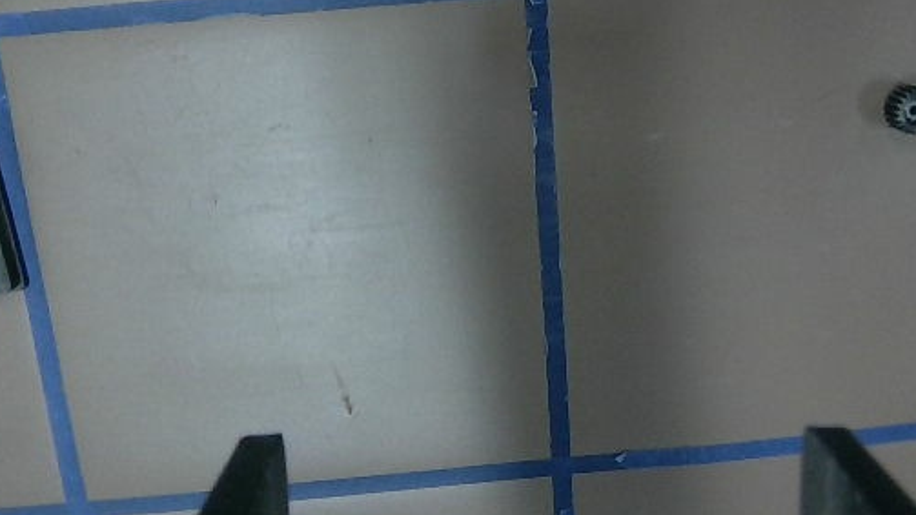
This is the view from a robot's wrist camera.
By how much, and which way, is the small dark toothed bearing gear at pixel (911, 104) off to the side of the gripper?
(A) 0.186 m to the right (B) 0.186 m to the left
A

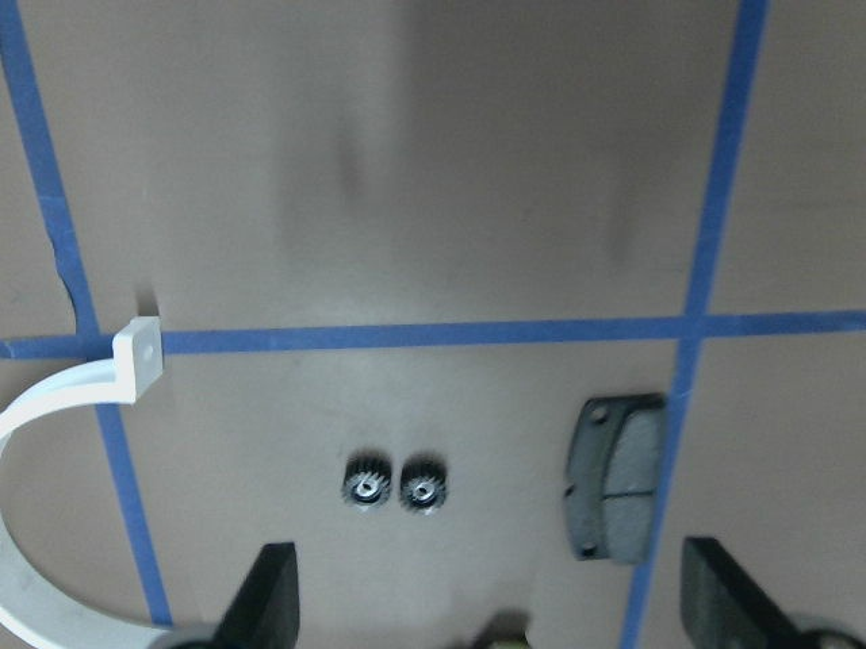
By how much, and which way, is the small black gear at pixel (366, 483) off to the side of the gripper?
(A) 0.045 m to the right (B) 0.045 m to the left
B

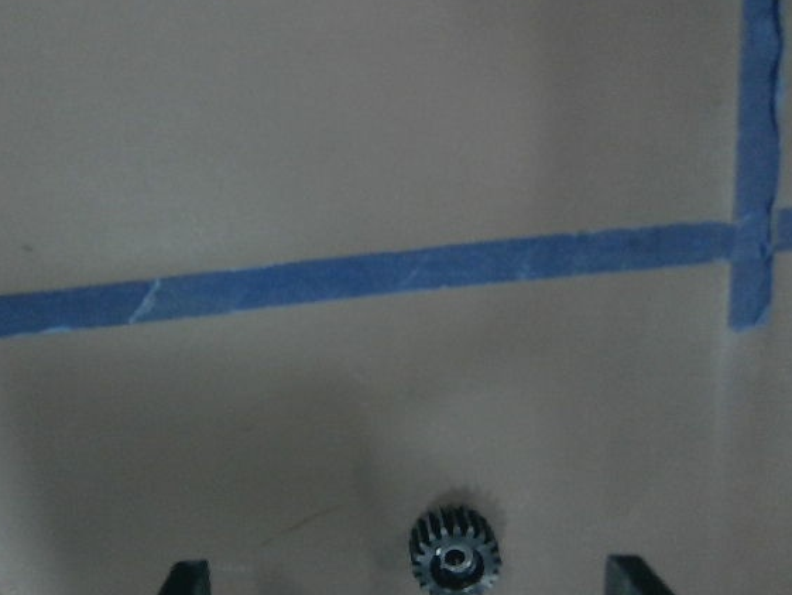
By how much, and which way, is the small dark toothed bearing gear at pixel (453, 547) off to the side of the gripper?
0.013 m to the right

